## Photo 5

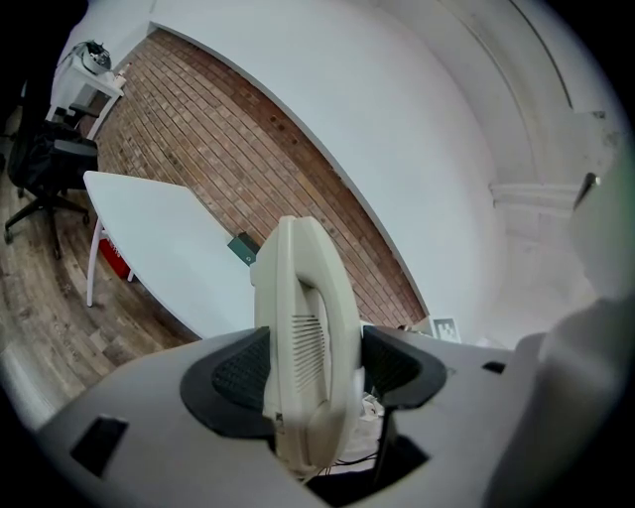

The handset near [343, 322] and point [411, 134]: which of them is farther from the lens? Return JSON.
{"answer": "point [411, 134]"}
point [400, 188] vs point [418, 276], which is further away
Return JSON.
{"answer": "point [418, 276]"}
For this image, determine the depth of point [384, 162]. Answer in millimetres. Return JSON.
{"answer_mm": 709}
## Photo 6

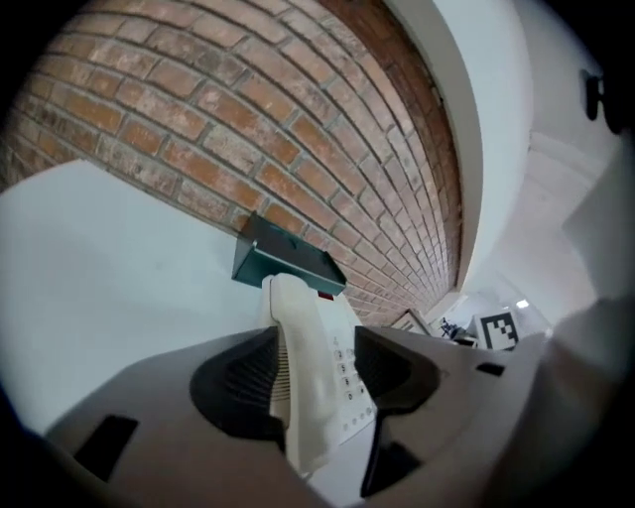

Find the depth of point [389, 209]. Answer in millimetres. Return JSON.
{"answer_mm": 464}
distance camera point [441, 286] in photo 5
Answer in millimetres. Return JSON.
{"answer_mm": 1028}
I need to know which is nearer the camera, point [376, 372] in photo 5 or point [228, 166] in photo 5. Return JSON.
{"answer": "point [376, 372] in photo 5"}
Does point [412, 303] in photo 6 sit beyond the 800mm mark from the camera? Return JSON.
{"answer": true}
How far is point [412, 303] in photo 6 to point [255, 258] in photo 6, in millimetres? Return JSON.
{"answer_mm": 1503}
